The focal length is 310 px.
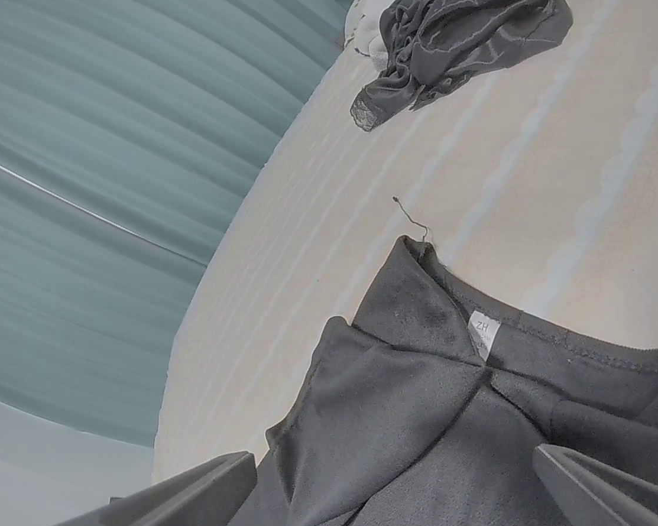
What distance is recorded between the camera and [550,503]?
0.074 metres

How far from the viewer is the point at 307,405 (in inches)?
9.50

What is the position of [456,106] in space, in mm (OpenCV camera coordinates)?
(121, -160, 275)

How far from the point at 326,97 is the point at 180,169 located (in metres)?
0.957

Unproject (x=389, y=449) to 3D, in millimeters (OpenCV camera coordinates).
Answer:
(32, 107, 154)

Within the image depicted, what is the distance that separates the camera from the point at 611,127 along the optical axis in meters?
0.128

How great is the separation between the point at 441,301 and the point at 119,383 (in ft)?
7.776

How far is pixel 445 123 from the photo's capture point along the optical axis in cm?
27.7

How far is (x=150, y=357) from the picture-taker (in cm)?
183.8

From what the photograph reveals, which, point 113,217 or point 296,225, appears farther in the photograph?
point 113,217

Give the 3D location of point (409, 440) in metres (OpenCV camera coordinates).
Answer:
(0.042, 0.096, 0.145)

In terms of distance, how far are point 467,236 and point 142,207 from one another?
5.604ft

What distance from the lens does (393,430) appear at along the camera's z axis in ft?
0.519

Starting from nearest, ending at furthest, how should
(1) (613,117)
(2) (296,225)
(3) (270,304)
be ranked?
(1) (613,117) → (3) (270,304) → (2) (296,225)

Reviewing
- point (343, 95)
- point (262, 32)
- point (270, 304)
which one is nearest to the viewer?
point (270, 304)

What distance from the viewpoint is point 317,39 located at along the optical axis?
144.7 cm

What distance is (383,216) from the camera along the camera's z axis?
292mm

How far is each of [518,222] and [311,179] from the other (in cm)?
43.7

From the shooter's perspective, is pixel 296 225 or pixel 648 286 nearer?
pixel 648 286

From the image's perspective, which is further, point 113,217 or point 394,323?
point 113,217

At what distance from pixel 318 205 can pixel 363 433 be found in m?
0.343

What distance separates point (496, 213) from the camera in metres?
0.180

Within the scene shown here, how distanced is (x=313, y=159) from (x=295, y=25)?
4.194 ft
